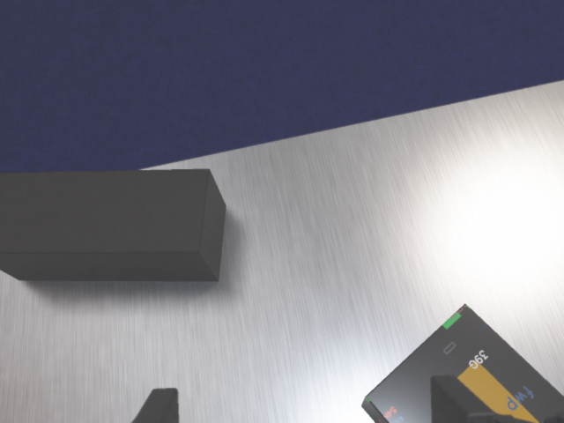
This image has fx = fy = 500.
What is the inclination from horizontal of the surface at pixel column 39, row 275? 90°.
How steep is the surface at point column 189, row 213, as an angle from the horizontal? 0°.
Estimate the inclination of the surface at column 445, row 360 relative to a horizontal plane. 0°.
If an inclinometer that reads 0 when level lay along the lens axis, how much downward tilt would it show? 63°.
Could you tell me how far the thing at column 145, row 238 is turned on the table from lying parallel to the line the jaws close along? 5°.
